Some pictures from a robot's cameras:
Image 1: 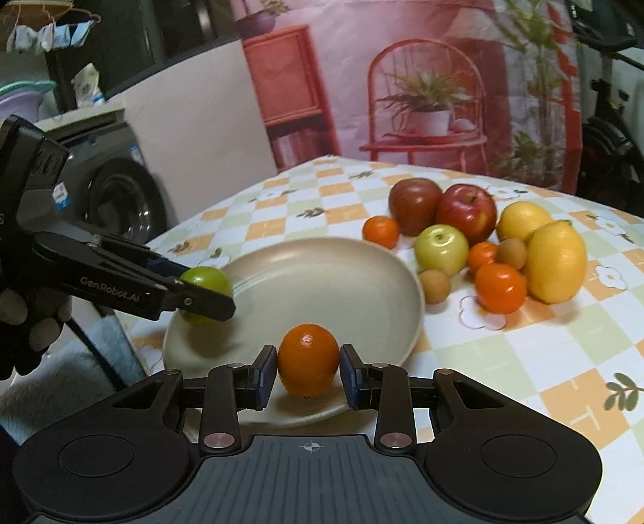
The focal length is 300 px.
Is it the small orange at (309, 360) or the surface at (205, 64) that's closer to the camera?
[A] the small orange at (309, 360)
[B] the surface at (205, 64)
[A]
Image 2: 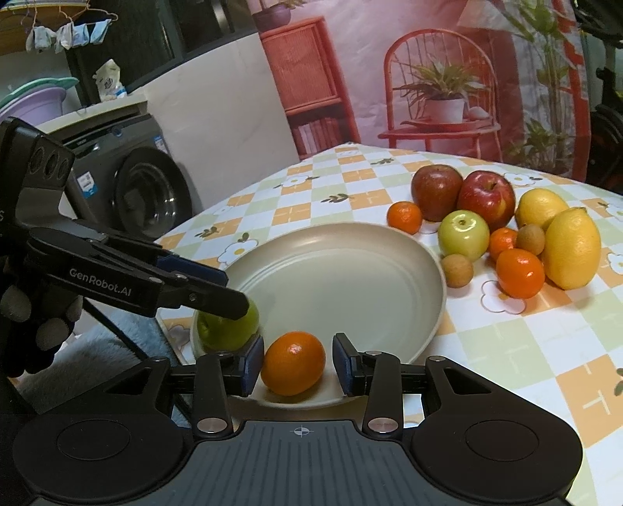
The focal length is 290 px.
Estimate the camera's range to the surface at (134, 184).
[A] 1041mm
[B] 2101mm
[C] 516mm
[A]
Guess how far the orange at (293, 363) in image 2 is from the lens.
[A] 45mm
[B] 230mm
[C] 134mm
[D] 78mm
[C]
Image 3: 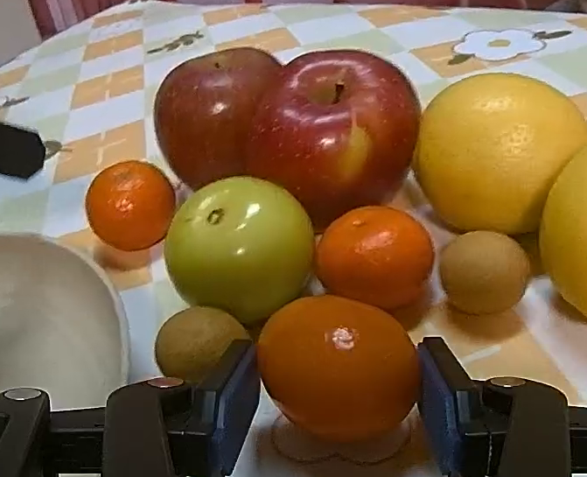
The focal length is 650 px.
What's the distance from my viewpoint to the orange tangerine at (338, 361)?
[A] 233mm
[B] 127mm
[B]
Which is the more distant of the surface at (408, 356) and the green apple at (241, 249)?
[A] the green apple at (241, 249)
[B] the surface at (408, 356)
[A]
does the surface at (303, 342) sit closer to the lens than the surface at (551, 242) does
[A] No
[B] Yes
[B]
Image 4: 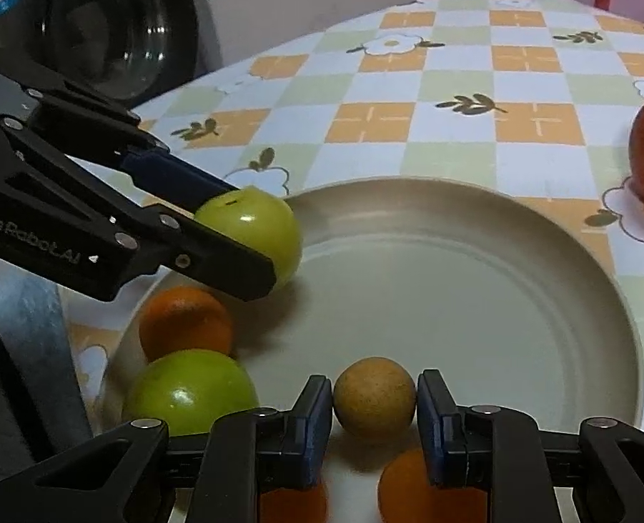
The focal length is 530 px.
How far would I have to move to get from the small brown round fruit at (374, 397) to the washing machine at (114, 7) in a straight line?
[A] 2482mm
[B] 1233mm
[B]
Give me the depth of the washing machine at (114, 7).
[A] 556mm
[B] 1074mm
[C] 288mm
[B]
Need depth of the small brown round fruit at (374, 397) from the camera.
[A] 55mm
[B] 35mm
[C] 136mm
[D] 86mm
[C]
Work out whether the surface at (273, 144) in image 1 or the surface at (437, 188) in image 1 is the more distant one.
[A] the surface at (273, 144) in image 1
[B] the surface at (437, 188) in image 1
[A]
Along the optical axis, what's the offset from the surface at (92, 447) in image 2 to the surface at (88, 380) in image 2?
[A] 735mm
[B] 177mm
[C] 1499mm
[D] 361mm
[B]
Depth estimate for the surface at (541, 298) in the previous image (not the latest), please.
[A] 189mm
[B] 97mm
[A]
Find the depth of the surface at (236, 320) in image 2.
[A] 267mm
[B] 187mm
[B]
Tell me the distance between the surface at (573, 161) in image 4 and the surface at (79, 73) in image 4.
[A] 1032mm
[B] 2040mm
[A]
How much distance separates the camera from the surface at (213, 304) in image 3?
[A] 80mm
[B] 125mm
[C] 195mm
[C]
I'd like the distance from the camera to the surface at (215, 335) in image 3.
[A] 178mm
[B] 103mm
[A]
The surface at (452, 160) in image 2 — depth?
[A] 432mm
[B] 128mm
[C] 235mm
[A]
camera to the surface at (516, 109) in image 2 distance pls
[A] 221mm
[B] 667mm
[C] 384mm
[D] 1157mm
[B]
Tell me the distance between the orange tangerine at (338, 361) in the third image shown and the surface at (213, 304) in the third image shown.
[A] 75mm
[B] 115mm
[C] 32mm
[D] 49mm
[A]
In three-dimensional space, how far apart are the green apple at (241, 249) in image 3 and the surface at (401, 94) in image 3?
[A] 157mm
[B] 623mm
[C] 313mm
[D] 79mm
[D]
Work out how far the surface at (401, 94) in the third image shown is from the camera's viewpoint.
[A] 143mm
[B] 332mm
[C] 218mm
[C]
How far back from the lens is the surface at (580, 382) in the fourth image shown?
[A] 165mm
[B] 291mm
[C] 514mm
[A]
